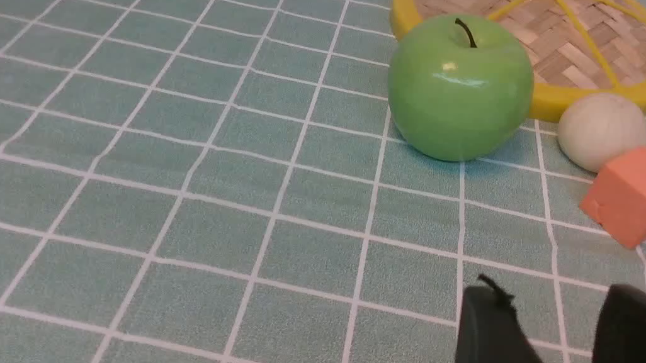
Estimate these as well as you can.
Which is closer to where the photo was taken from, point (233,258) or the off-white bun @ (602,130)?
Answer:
point (233,258)
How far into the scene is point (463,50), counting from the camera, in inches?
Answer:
11.4in from the camera.
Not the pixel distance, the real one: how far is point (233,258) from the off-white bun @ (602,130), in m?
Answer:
It comes to 0.217m.
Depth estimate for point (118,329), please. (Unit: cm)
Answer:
It's 23.1cm away.
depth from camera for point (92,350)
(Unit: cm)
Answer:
22.3cm or so.
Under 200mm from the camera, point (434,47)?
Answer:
No.
